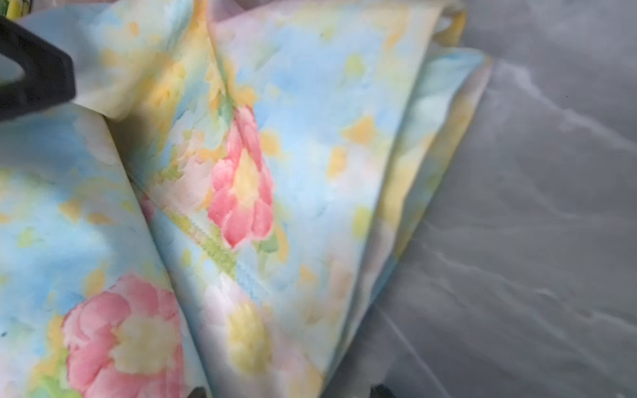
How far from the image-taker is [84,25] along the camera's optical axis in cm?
12.7

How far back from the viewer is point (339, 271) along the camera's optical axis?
88 millimetres

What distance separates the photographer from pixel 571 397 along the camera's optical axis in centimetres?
7.9

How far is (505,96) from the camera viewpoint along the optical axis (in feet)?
0.321

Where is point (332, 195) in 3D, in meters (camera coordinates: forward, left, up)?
(0.087, -0.003, 0.001)

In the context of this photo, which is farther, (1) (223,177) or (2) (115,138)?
(2) (115,138)

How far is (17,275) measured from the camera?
101 mm

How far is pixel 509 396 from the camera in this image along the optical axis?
0.276 ft

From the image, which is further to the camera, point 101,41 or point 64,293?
point 101,41

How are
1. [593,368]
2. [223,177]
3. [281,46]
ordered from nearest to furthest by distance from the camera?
[593,368], [281,46], [223,177]

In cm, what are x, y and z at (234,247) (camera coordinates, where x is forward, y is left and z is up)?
(11.3, 3.1, -1.7)

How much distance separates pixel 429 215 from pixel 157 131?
0.120m

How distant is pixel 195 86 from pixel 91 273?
0.080 meters

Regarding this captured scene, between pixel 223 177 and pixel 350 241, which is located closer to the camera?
pixel 350 241

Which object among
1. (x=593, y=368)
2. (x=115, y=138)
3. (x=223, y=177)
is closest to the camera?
(x=593, y=368)

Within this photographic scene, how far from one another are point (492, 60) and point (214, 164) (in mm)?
99

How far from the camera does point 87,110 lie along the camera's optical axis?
0.435 feet

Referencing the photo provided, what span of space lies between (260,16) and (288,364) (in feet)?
0.338

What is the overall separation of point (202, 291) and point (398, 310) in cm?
7.1

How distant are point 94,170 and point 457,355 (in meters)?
0.142

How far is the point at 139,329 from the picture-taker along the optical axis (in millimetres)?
101

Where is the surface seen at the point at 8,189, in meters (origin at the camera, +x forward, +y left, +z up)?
(0.109, 0.114, 0.003)

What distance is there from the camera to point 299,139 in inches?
3.60
